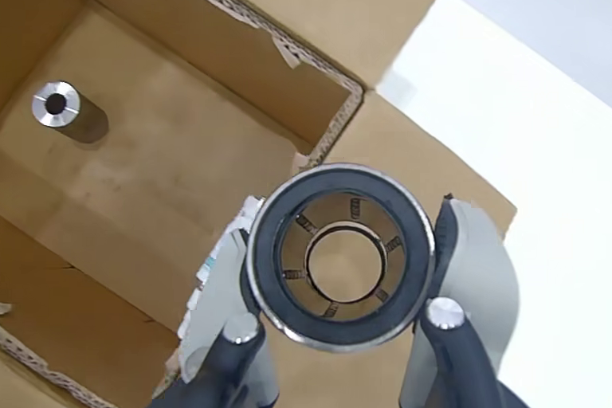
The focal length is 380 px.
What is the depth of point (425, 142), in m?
0.226
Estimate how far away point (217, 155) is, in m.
0.357
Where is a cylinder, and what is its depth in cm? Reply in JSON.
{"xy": [59, 107], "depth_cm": 30.9}
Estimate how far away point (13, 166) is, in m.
0.335
